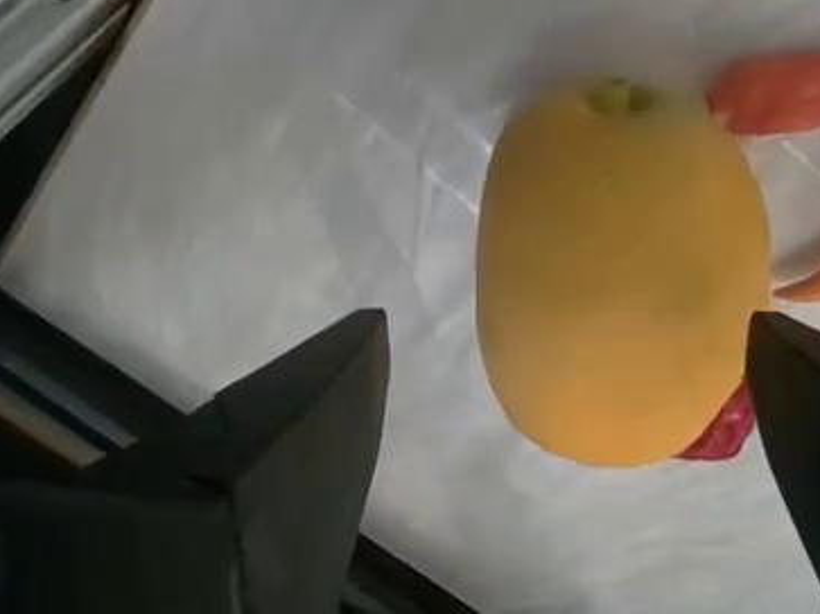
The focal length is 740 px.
[request] find the forward offset of the round yellow-orange toy fruit located at (622, 272) from the fingertips along the gripper's axis
A rough figure will do.
[reply] Approx. 1 centimeter.
